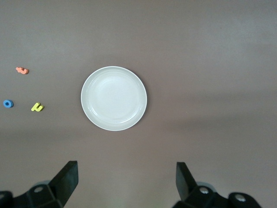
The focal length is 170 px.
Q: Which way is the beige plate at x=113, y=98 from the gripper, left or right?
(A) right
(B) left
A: B
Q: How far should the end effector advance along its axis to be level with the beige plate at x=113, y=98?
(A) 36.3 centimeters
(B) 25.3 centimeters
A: A
